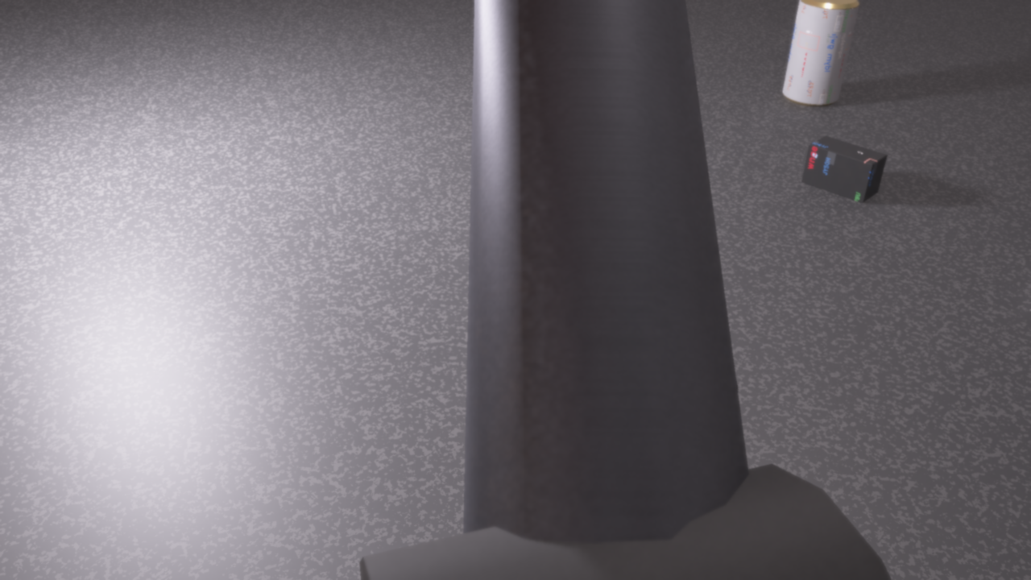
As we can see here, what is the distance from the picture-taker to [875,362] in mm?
651

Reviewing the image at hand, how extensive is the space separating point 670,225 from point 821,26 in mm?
947

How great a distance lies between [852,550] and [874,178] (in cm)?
78.4

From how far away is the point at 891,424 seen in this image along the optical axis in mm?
594

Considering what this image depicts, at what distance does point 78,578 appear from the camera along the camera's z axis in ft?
1.567

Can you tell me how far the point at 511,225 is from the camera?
0.187 meters

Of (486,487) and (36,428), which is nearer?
(486,487)

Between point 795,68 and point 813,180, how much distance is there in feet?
0.781

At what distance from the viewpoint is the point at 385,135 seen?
38.76 inches

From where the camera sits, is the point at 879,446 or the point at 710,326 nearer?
the point at 710,326

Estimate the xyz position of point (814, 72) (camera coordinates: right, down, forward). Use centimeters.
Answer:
(35.2, -25.6, 105.4)

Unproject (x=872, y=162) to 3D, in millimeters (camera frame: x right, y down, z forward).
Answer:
(338, -121, 847)

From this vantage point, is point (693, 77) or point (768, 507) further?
point (693, 77)

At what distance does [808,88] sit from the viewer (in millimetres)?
1066

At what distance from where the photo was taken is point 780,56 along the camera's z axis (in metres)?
1.238

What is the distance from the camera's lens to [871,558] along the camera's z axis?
0.480 ft

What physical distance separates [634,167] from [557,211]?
0.062 feet
